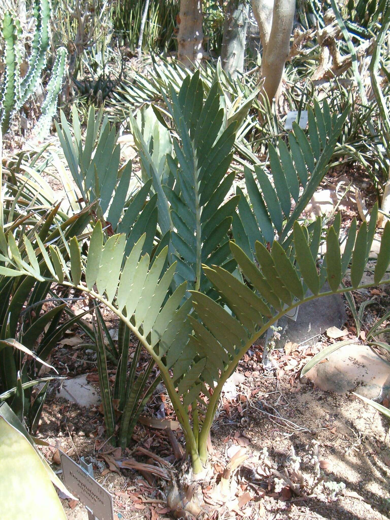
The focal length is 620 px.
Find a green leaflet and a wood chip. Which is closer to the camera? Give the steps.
Green leaflet: at (306, 260), depth ≈ 104.8 cm
Wood chip: at (159, 423), depth ≈ 147.9 cm
Depths: 104.8 < 147.9
Answer: green leaflet
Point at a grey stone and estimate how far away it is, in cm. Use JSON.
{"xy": [313, 319], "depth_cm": 185.9}
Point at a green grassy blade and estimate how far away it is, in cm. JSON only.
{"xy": [105, 384], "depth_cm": 138.7}
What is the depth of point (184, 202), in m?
1.344
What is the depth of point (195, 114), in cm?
135.3
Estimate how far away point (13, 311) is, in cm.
134.4
